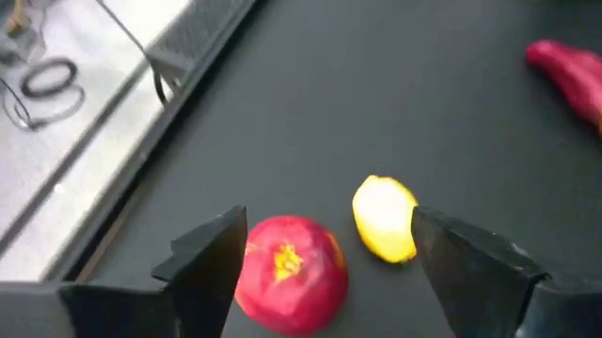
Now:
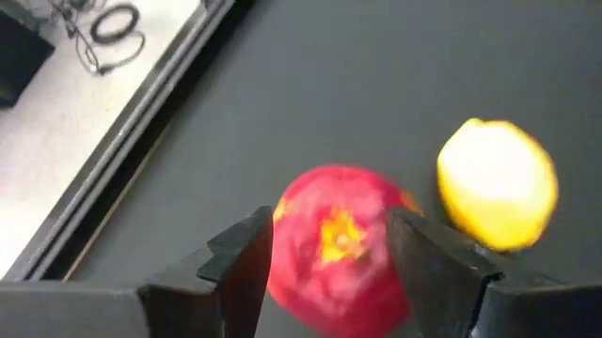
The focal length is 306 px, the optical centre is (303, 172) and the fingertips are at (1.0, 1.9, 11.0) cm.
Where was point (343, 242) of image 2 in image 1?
[289, 266]
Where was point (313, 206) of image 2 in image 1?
[268, 243]
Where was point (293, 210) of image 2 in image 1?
[255, 248]
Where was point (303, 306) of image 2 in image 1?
[266, 312]
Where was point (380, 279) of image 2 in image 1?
[315, 286]
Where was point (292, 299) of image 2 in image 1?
[259, 309]
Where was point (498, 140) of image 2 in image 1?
[387, 190]
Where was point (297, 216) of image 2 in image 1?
[258, 251]
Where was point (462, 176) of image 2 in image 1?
[368, 214]
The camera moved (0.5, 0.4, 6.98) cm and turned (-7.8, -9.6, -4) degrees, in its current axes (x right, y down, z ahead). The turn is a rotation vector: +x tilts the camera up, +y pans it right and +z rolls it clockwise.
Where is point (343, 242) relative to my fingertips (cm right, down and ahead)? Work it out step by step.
Same point in image 1: (289, 266)
Lens distortion: small
Without the rotation = (289, 266) rotated by (7.8, 9.6, 4) degrees = (335, 223)
Shift in y = 223 − 242 = -19 px
Pixels from centre = 223 − 172 = 51 px
Depth = (focal length × move down − pixels from centre × move ahead) / shift = (306 × 0.4 − 51 × 6.98) / (-19) = (122.4 − 355.98) / (-19) = -233.58 / (-19) = 12.3 cm
Right of the camera = (x − centre x) × depth / focal length = (343 − 303) × 12.3 / 306 = 1.6 cm
Down from the camera = (y − centre y) × depth / focal length = (242 − 172) × 12.3 / 306 = 2.8 cm
From the fingertips = (right, down, depth) − fingertips = (1.6, 2.8, 12.3) − (1.0, 1.9, 11.0) = (0.6, 0.9, 1.3) cm
Between the fingers? maybe
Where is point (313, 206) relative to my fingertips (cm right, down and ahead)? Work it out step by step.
Same point in image 1: (268, 243)
Lens distortion: small
Without the rotation = (268, 243) rotated by (7.8, 9.6, 4) degrees = (316, 199)
Shift in y = 199 − 206 = -7 px, too small to triangulate
Depth by eye ≈ 12.1 cm
Right of the camera = (x − centre x) × depth / focal length = (313 − 303) × 12.1 / 306 = 0.4 cm
Down from the camera = (y − centre y) × depth / focal length = (206 − 172) × 12.1 / 306 = 1.3 cm
From the fingertips = (right, down, depth) − fingertips = (0.4, 1.3, 12.1) − (1.0, 1.9, 11.0) = (-0.6, -0.6, 1.1) cm
Between the fingers? maybe
